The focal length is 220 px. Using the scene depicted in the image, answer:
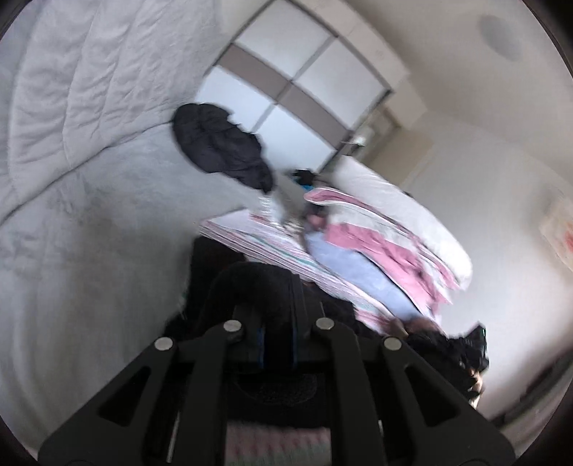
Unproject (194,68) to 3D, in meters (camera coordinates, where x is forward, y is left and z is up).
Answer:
(0.811, 0.445, 0.811)

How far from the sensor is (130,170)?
44.8 centimetres

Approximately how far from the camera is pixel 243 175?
0.916m

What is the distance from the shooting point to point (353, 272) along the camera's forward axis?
84.2 centimetres

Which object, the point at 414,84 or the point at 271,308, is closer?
the point at 271,308

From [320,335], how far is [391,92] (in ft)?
9.185

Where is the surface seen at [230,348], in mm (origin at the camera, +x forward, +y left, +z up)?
(72, 20, -42)

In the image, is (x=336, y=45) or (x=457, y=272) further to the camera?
(x=336, y=45)

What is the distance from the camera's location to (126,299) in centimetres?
25.4

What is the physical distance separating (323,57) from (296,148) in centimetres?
103.8

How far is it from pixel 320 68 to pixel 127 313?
2.388m

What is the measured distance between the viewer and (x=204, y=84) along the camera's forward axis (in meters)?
1.681

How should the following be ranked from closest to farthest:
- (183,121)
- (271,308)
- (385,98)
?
(271,308)
(183,121)
(385,98)

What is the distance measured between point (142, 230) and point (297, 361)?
1.382 ft

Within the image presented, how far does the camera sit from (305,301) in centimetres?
9.9

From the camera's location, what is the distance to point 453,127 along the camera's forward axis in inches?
79.54

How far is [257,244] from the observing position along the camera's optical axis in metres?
0.639

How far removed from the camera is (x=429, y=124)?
2347 mm

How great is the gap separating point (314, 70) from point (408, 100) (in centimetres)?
153.8

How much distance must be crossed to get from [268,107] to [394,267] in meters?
1.837

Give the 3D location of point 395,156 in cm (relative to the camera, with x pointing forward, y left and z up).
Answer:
(272.4, -153.1, 105.9)

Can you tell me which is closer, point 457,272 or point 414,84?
point 457,272

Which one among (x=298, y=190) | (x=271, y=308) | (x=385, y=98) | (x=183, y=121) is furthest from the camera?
(x=385, y=98)
